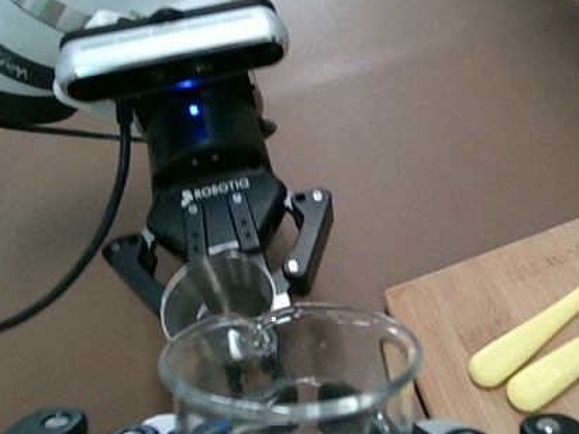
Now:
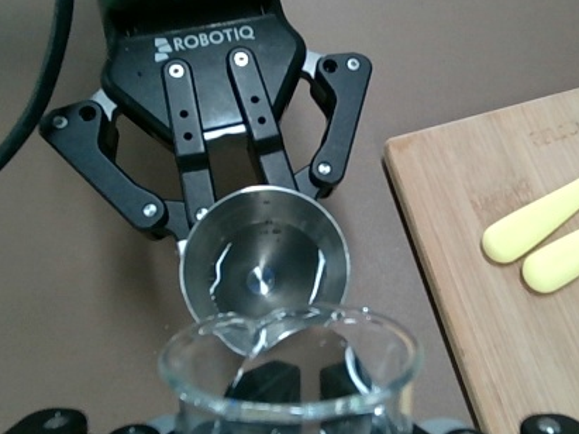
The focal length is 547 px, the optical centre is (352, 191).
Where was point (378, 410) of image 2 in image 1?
moved
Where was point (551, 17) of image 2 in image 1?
[522, 177]
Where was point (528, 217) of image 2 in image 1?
[509, 344]
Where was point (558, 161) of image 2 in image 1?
[533, 293]
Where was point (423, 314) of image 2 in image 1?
out of view
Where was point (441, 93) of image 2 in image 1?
[433, 249]
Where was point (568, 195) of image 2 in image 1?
[543, 321]
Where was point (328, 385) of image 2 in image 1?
moved
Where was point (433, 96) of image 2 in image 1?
[426, 252]
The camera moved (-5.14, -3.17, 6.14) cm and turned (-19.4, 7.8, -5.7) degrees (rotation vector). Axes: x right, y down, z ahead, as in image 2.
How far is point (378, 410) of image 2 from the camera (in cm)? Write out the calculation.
In image 1: it moved, so can't triangulate
Depth by eye: about 11.5 cm
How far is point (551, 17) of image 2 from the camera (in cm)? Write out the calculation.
In image 1: (522, 177)
Lens distortion: small
With the camera's turn undone = (522, 177) rotated by (19.4, -7.8, 5.7) degrees = (461, 1)
Shift in x = 461 - 551 = -90 px
Pixels from centre = 461 - 352 = 109 px
Depth = (focal length * move right - pixels from centre * move ahead) / shift = (547 * (-5.14) - 109 * 6.14) / (-90) = (-2811.58 - 669.26) / (-90) = -3480.84 / (-90) = 38.7 cm
